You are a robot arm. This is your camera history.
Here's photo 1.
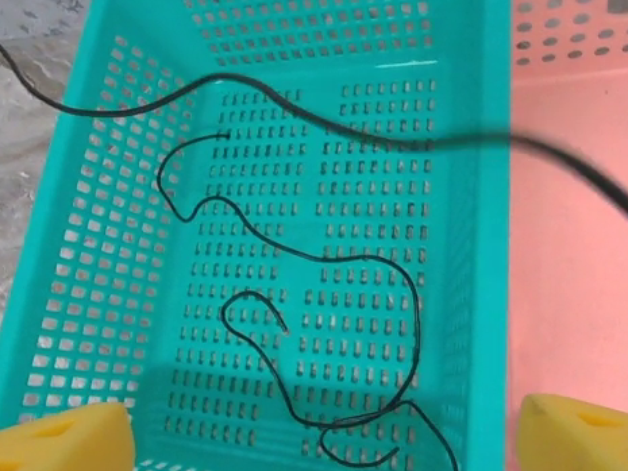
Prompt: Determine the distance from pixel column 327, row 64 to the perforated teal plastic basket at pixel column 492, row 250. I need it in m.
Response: 0.223

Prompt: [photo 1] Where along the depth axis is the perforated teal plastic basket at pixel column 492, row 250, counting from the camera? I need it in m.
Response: 0.217

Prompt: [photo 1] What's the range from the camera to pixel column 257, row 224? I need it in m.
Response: 0.376

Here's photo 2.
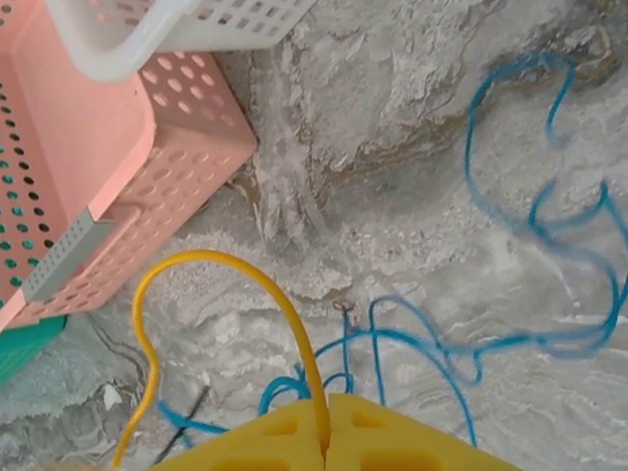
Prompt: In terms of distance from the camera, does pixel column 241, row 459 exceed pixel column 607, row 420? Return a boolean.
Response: false

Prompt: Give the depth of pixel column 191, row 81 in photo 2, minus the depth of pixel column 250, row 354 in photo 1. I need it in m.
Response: -0.072

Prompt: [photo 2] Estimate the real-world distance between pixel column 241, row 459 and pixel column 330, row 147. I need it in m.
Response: 0.219

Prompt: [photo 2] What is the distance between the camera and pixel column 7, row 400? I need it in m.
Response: 0.481

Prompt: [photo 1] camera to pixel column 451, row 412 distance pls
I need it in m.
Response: 0.254

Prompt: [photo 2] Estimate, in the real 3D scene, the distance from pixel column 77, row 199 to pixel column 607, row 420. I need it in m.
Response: 0.377

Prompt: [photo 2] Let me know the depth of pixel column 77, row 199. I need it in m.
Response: 0.411

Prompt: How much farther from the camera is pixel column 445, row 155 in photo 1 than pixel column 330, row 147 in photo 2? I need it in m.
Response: 0.064

